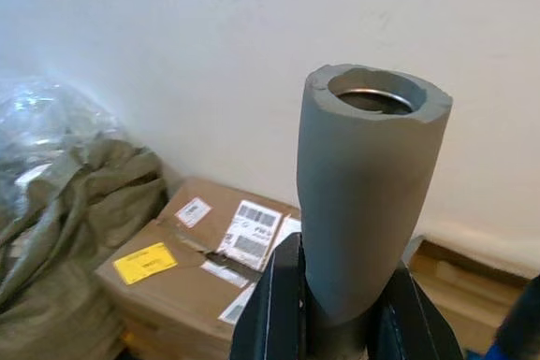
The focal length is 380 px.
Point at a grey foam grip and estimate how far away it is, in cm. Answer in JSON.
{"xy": [366, 160], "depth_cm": 5.6}
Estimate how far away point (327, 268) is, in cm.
6.7
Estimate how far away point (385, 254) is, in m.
0.066
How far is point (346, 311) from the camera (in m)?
0.073
